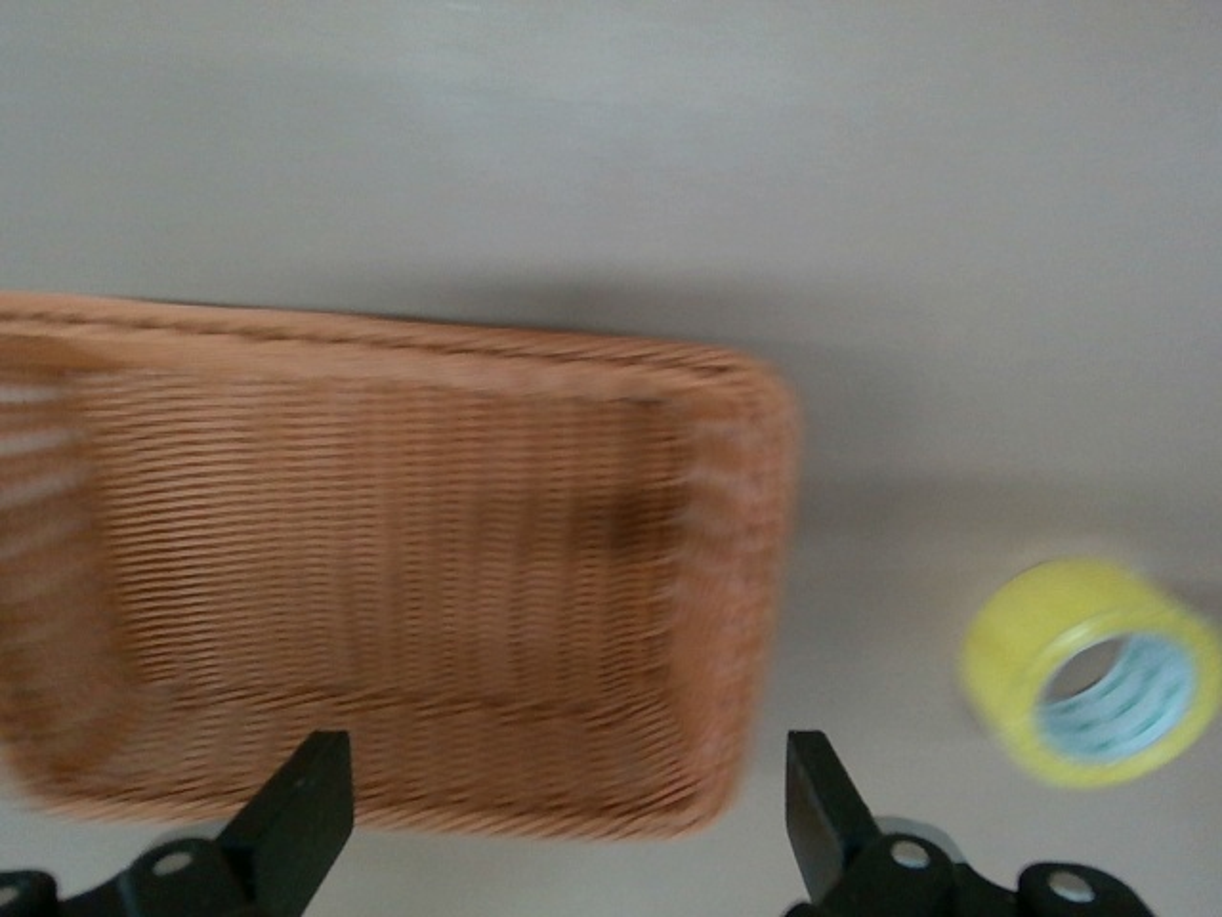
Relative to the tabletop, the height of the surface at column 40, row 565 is 26mm.
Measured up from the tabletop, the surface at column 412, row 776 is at 39mm.
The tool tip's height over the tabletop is 198mm.
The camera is 330mm above the tabletop.
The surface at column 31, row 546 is 27mm above the tabletop.
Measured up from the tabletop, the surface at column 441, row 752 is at 27mm.
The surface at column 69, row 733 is 33mm above the tabletop.
